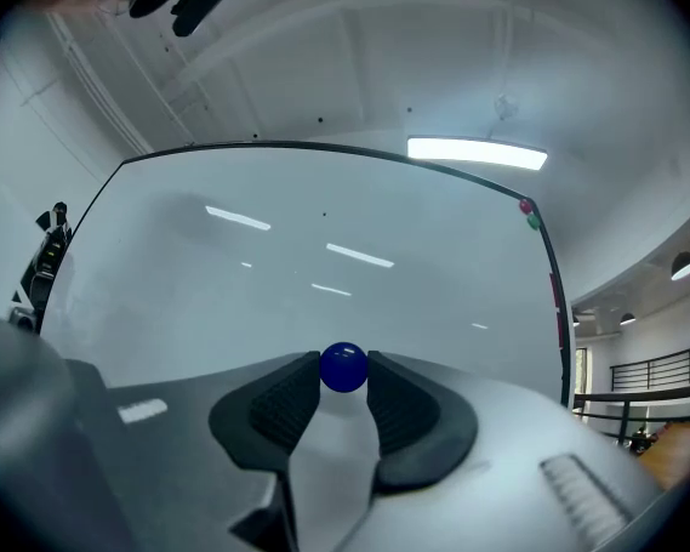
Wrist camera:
The estimated depth of the whiteboard near [318, 243] from the camera is twenty-one centimetres.
The z-distance from the camera to the magnet near [345, 366] is eleven centimetres.
In this image, the depth of point [378, 147] is roughly one hundred sixty-nine centimetres.
The distance from point [378, 147] to the magnet near [345, 366] is two hundred sixteen centimetres.
Depth comparison of point [477, 148] and point [338, 117]: the farther is point [338, 117].
